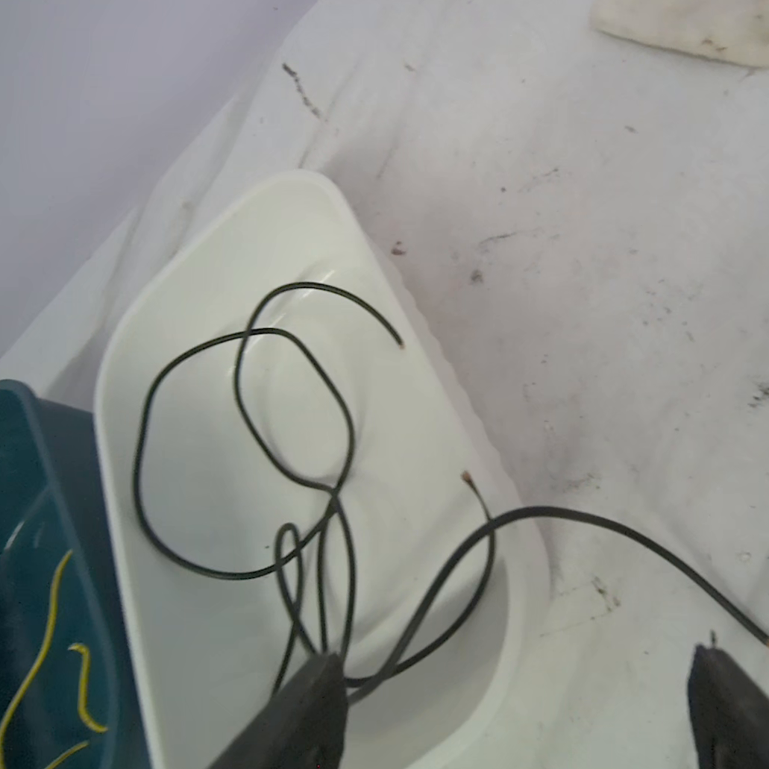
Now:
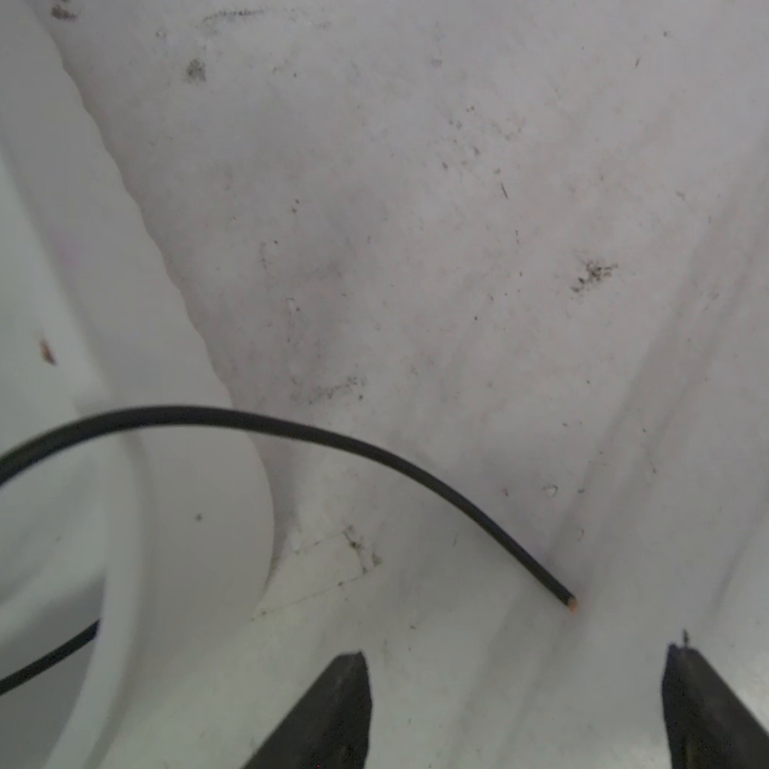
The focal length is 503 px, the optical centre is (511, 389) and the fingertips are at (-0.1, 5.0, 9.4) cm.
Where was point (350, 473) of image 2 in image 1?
[595, 541]
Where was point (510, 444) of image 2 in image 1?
[709, 521]
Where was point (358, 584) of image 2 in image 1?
[605, 619]
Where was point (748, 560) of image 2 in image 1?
out of view
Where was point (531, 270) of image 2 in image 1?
[716, 392]
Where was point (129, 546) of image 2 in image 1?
[515, 581]
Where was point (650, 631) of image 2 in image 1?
out of view
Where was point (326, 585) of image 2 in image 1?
[583, 619]
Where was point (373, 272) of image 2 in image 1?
[600, 400]
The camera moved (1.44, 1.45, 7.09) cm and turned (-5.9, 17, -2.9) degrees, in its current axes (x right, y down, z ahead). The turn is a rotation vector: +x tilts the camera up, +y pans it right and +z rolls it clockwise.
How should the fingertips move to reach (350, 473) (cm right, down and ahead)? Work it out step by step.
In image 1: (595, 541)
Lens distortion: small
With the camera's turn undone = (595, 541) rotated by (5.9, -17, 2.9) degrees = (438, 485)
Shift in x = 438 - 350 = 88 px
Pixels from centre = 438 - 511 = -73 px
Depth = (focal length × move right - pixels from centre × move ahead) / shift = (503 × 1.44 - (-73) × 7.09) / 88 = (724.32 - (-517.57)) / 88 = 1241.89 / 88 = 14.1 cm
Right of the camera ≈ -4.5 cm
Down from the camera ≈ 2.2 cm
From the fingertips = (right, down, depth) - fingertips = (-4.5, 2.2, 14.1) - (-0.1, 5.0, 9.4) = (-4.4, -2.8, 4.7) cm
Would closing now pinch that exact spot? no
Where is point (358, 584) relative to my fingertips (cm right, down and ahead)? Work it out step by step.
In image 1: (605, 619)
Lens distortion: small
With the camera's turn undone = (605, 619) rotated by (5.9, -17, 2.9) degrees = (444, 558)
Shift in x = 444 - 358 = 86 px
Pixels from centre = 444 - 511 = -67 px
Depth = (focal length × move right - pixels from centre × move ahead) / shift = (503 × 1.44 - (-67) × 7.09) / 86 = (724.32 - (-475.03)) / 86 = 1199.35 / 86 = 13.9 cm
Right of the camera ≈ -4.3 cm
Down from the camera ≈ 5.1 cm
From the fingertips = (right, down, depth) - fingertips = (-4.3, 5.1, 13.9) - (-0.1, 5.0, 9.4) = (-4.2, 0.1, 4.5) cm
Would closing now pinch that exact spot? no
